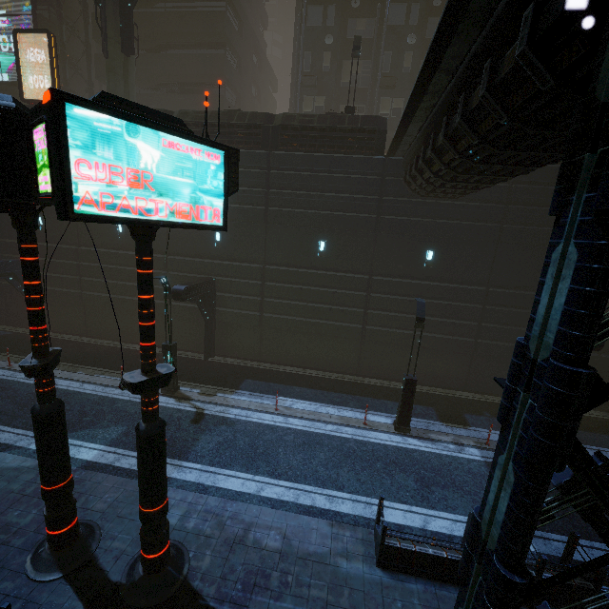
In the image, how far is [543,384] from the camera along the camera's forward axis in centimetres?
367

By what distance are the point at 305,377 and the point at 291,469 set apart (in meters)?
6.97

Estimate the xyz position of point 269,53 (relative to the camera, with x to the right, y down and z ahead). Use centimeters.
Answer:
(-715, -5162, 6269)

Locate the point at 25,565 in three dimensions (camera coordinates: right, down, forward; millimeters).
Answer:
(-6370, 5958, 6945)

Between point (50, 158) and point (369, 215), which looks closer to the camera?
point (50, 158)

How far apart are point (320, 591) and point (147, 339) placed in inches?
271

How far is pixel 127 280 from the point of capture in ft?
61.8

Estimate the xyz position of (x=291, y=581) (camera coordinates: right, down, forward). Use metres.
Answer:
(-0.30, 6.47, 7.11)

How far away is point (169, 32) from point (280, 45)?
163 feet

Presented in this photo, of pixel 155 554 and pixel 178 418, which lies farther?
pixel 178 418

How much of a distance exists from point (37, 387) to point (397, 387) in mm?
15329

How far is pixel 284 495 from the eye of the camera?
942cm

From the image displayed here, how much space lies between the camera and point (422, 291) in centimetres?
1622

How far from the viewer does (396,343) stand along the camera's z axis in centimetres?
1709

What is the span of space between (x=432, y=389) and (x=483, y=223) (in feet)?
30.1

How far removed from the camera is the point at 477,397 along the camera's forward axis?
54.4ft

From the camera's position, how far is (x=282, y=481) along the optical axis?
9953 millimetres

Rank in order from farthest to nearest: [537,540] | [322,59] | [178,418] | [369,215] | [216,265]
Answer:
[322,59] → [216,265] → [369,215] → [178,418] → [537,540]

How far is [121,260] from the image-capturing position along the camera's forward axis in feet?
61.0

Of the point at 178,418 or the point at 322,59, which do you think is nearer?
the point at 178,418

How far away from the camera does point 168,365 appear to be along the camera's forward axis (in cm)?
628

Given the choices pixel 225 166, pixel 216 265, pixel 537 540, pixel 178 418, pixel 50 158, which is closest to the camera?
pixel 50 158

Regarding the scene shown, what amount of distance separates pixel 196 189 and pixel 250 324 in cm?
1337
